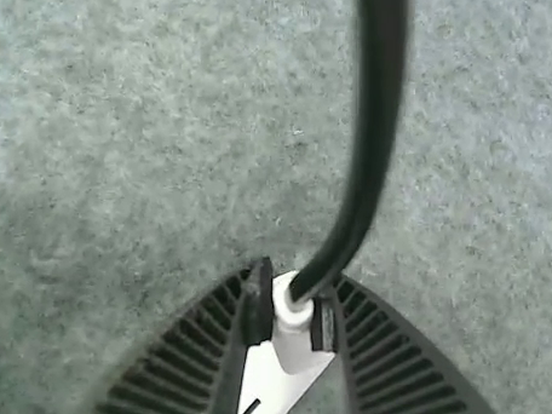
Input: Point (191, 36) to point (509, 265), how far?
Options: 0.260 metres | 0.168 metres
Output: 0.168 metres
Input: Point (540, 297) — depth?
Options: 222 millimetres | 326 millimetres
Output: 222 millimetres
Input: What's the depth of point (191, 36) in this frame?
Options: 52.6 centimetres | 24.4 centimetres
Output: 24.4 centimetres
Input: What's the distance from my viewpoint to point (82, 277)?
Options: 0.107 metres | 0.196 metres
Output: 0.196 metres
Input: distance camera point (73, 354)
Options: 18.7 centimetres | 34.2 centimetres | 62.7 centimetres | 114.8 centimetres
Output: 18.7 centimetres
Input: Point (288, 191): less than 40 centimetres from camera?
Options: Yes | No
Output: Yes
